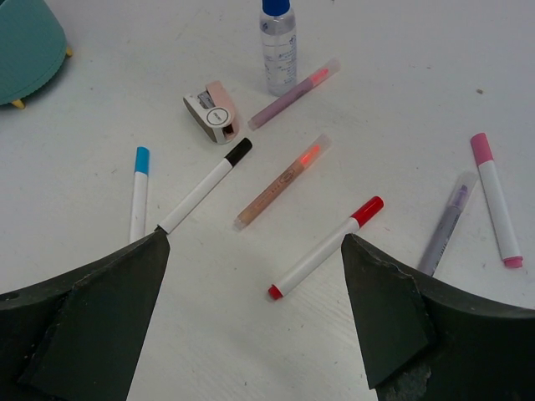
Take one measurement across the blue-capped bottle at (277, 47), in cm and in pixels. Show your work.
Actual size ≈ 3.1 cm
Edge pixels: (262, 49), (296, 46)
Size in pixels = sqrt((296 - 262)^2 + (49 - 46)^2) = 34 px
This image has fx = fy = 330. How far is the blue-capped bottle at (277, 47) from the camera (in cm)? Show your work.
Depth = focal length * actual size / size in pixels = 330 * 3.1 / 34 = 30.1 cm
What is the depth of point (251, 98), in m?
0.351
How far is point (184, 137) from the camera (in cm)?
33.8
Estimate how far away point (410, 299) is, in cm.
8.1
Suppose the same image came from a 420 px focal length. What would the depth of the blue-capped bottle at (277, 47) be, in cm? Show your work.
Depth = focal length * actual size / size in pixels = 420 * 3.1 / 34 = 38.3 cm
